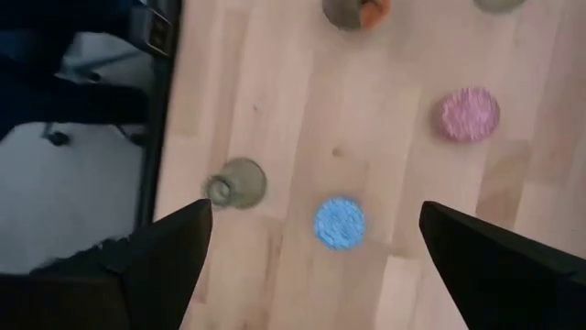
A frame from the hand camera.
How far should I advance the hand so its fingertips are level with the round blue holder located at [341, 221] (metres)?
0.211m or so.
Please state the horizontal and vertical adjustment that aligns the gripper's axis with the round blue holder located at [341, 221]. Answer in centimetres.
Move the gripper 4.8cm to the right and 13.2cm down.
